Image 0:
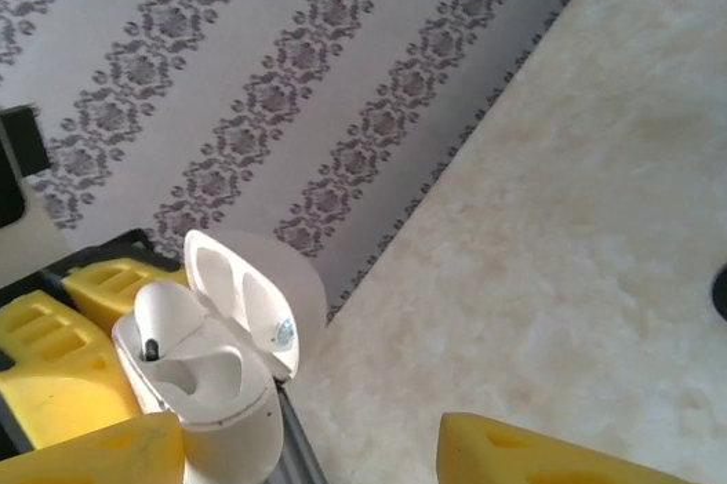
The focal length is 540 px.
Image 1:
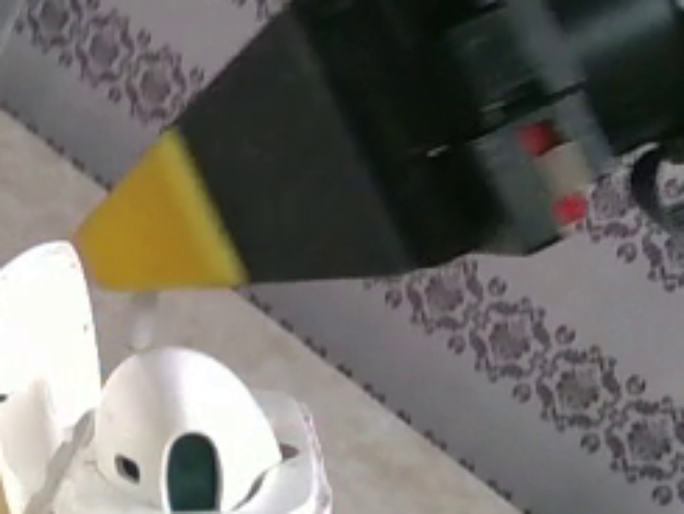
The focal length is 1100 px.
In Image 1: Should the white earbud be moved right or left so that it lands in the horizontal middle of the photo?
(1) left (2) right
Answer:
2
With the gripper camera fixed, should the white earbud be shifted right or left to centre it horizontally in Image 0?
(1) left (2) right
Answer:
2
